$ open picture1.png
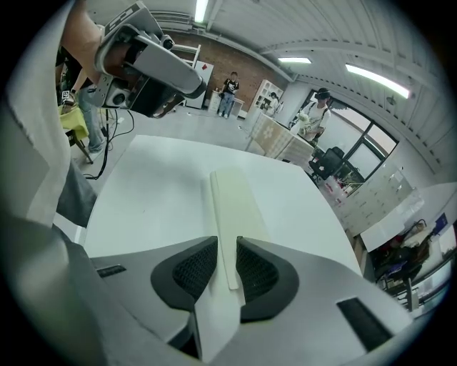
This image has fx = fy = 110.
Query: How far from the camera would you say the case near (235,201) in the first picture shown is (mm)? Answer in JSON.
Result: {"estimate_mm": 154}
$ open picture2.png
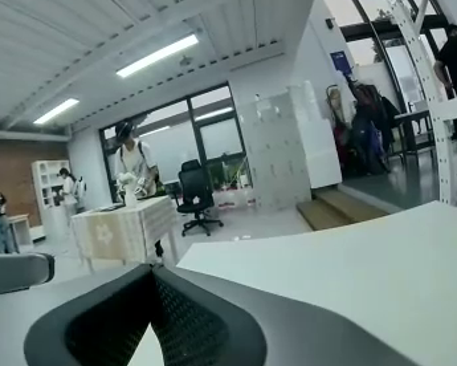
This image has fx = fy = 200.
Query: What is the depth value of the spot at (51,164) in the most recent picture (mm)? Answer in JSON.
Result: {"estimate_mm": 3538}
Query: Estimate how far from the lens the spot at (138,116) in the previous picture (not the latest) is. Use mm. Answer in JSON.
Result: {"estimate_mm": 2027}
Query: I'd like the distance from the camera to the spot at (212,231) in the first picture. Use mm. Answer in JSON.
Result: {"estimate_mm": 132}
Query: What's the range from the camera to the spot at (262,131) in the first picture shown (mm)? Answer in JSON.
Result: {"estimate_mm": 1511}
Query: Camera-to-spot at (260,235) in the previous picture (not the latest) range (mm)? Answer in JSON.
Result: {"estimate_mm": 133}
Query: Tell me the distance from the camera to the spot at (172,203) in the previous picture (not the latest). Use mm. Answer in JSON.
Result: {"estimate_mm": 138}
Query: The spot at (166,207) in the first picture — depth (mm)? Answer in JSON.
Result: {"estimate_mm": 131}
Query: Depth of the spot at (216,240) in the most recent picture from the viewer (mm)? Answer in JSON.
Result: {"estimate_mm": 2721}
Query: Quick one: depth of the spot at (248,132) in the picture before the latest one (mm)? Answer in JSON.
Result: {"estimate_mm": 3289}
